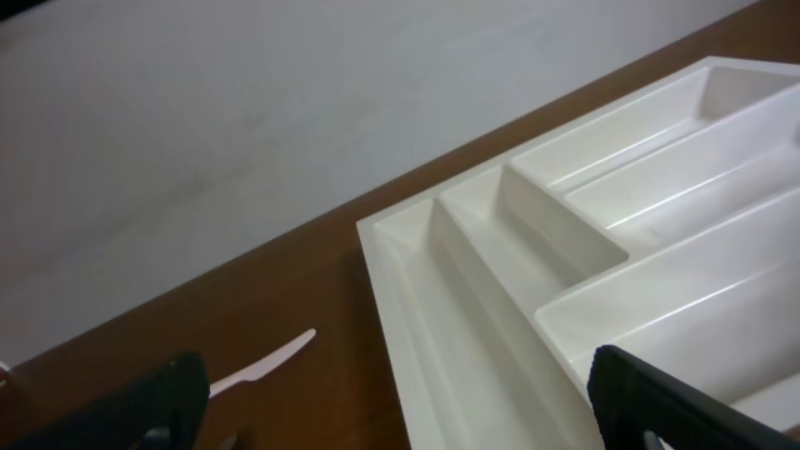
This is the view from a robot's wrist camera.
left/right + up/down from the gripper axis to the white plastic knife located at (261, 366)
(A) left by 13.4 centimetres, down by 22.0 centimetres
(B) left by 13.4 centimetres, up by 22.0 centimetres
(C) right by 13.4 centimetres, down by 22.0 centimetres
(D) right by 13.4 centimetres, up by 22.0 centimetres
(A)
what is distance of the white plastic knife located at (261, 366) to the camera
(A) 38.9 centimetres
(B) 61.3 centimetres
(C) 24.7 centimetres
(A)
